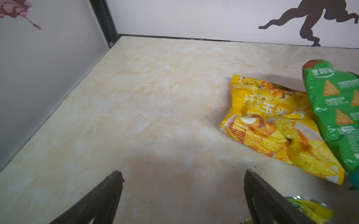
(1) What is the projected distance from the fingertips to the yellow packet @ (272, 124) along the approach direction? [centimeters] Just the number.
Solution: 6.5
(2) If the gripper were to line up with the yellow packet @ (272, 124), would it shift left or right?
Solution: right
